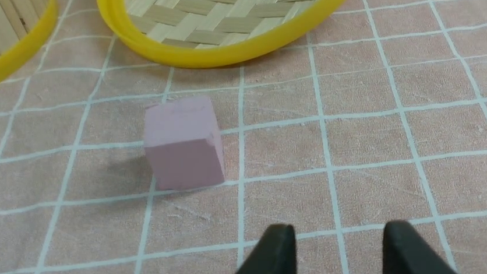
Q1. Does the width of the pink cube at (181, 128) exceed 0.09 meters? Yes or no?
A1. no

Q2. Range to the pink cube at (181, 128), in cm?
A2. 26.8

